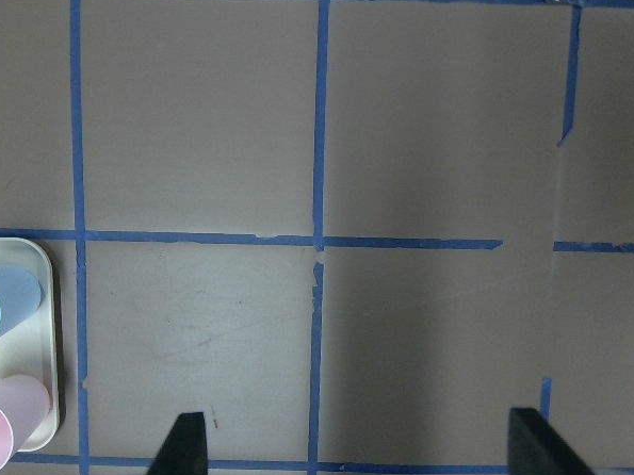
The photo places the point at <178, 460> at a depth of 11.8 cm.
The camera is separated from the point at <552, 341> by 50.8 cm.
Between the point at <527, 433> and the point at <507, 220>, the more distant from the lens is the point at <507, 220>.
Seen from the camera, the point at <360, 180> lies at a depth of 49.3 cm.
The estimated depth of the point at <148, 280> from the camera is 50.2 cm.
